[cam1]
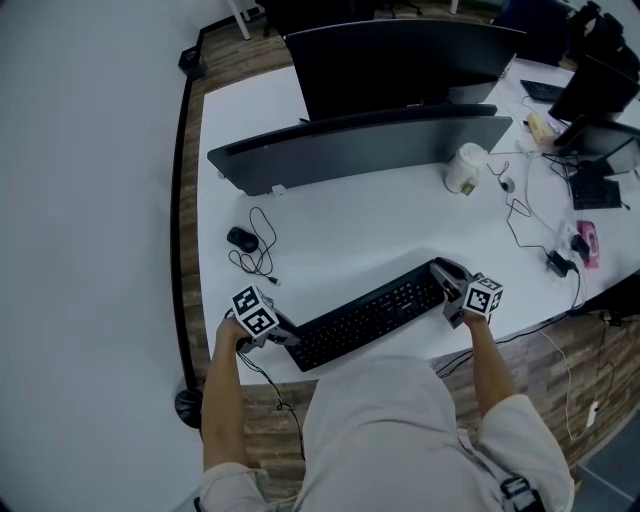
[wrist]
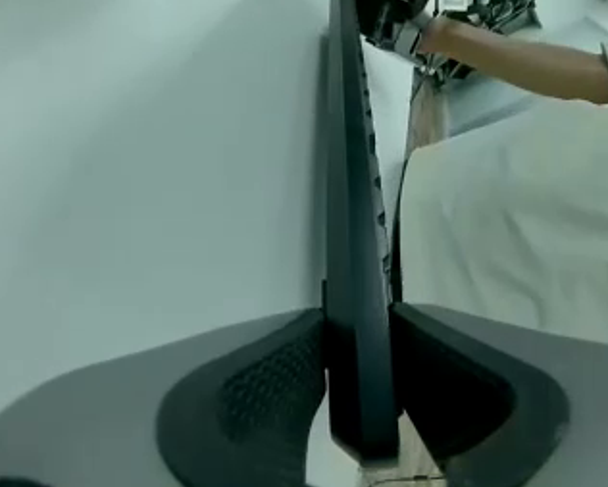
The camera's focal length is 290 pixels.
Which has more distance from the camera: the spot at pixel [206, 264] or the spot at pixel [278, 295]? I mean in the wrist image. spot at pixel [278, 295]
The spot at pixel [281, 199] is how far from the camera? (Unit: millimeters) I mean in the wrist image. 230
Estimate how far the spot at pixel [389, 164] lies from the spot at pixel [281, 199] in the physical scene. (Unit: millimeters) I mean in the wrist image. 205
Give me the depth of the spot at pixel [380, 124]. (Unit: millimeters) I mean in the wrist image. 382
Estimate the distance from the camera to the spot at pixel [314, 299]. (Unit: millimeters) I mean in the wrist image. 233
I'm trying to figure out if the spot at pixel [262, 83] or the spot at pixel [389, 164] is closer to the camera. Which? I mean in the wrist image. spot at pixel [262, 83]
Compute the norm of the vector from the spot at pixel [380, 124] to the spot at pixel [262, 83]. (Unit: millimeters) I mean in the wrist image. 209
